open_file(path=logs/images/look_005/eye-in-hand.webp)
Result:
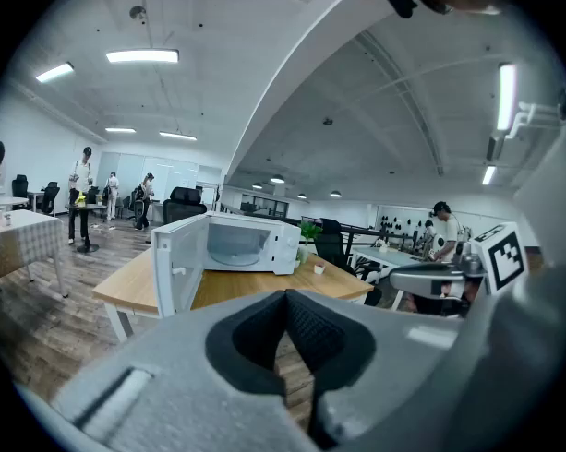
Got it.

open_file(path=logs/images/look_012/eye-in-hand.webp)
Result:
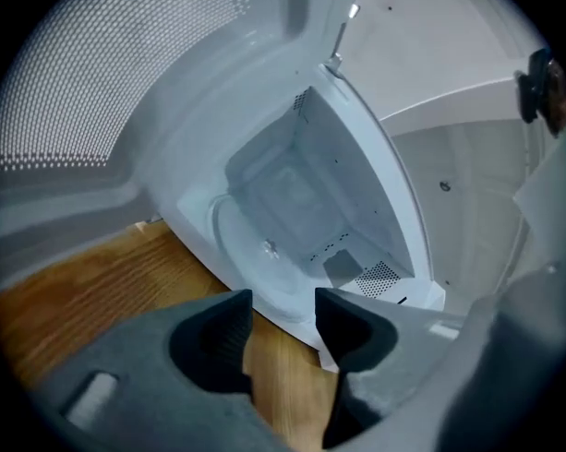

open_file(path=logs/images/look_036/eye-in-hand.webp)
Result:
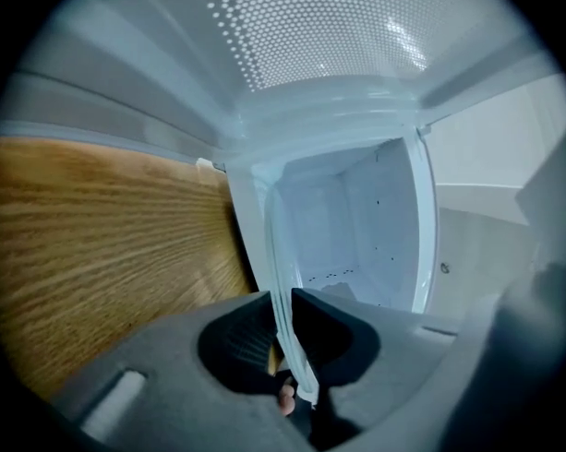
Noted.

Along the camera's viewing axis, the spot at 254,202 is 13.6 centimetres out.
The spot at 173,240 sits 8.1 centimetres from the camera.
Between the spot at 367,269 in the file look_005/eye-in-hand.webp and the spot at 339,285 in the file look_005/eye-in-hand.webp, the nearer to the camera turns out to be the spot at 339,285 in the file look_005/eye-in-hand.webp.
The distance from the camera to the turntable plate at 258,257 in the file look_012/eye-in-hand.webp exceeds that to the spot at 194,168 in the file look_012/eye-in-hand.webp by 9.3 centimetres.
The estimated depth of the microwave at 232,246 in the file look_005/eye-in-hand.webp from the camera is 80.7 centimetres.
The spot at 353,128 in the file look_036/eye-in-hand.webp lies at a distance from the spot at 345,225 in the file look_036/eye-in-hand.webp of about 30.2 centimetres.
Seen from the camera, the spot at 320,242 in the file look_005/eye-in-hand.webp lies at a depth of 145.1 centimetres.
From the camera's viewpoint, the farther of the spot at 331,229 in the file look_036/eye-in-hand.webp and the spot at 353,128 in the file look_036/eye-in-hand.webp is the spot at 331,229 in the file look_036/eye-in-hand.webp.
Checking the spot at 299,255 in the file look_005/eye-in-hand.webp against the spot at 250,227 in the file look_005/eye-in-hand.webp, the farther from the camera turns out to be the spot at 299,255 in the file look_005/eye-in-hand.webp.
